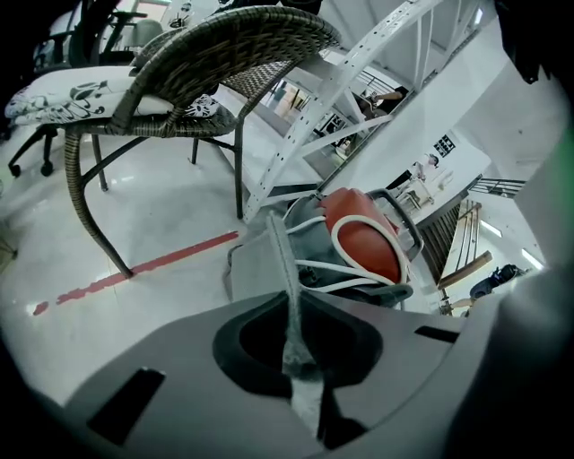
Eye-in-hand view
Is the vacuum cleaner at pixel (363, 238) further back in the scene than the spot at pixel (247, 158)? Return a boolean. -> False
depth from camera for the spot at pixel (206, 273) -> 37.2 centimetres
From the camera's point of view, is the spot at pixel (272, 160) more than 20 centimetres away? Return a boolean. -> True
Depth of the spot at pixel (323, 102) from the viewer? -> 24.6 centimetres
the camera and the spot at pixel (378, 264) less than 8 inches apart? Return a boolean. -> True
